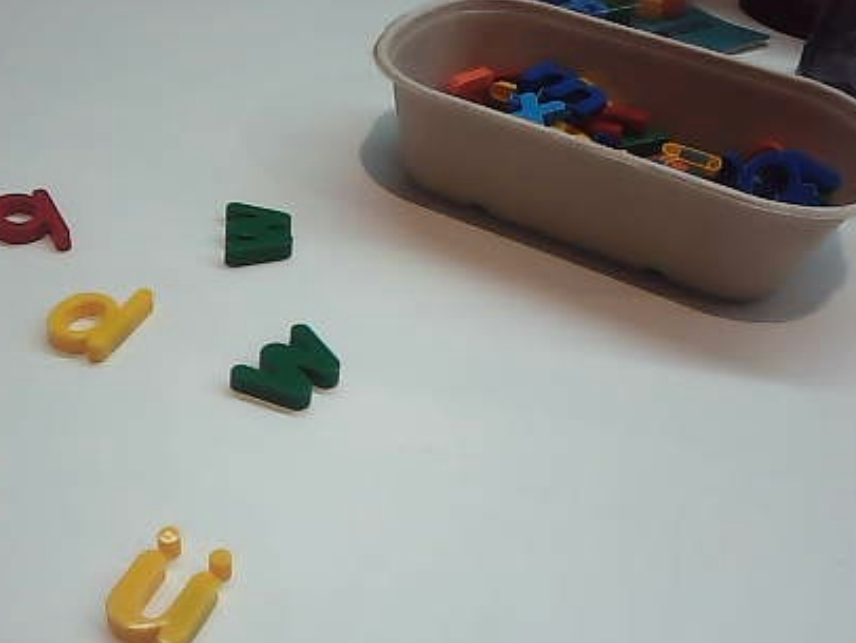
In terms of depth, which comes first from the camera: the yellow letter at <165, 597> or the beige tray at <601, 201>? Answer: The nearer one is the yellow letter.
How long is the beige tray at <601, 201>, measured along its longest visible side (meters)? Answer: About 0.16 m, I think.
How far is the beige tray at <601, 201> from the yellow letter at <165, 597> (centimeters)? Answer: It comes to 20 cm.
